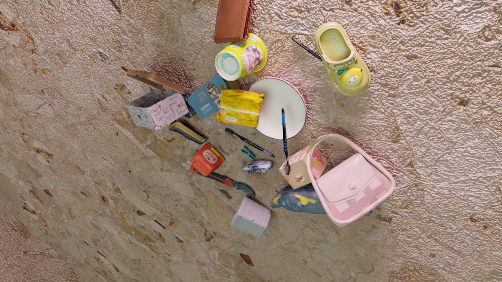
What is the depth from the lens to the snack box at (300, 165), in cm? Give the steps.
Edge pixels: (285, 179), (323, 155)
Physical size across the view: about 13.0 cm
Size in the image = sqrt((323 - 285)^2 + (179 - 155)^2) = 45 px
Focal length: about 360 px
Distance from the camera = focal length * physical size / size in the image = 360 * 13.0 / 45 = 104.0 cm
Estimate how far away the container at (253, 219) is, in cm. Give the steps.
Edge pixels: (236, 210), (267, 225)
Physical size across the view: about 12.1 cm
Size in the image = sqrt((267 - 236)^2 + (225 - 210)^2) = 34 px
Distance from the camera = focal length * physical size / size in the image = 360 * 12.1 / 34 = 128.1 cm
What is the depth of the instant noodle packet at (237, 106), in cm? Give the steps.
Edge pixels: (220, 103), (260, 111)
Physical size across the view: about 11.8 cm
Size in the image = sqrt((260 - 220)^2 + (111 - 103)^2) = 41 px
Distance from the camera = focal length * physical size / size in the image = 360 * 11.8 / 41 = 103.6 cm
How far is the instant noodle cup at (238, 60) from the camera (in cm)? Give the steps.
Edge pixels: (217, 72), (265, 45)
Physical size across the view: about 14.6 cm
Size in the image = sqrt((265 - 217)^2 + (72 - 45)^2) = 55 px
Distance from the camera = focal length * physical size / size in the image = 360 * 14.6 / 55 = 95.6 cm
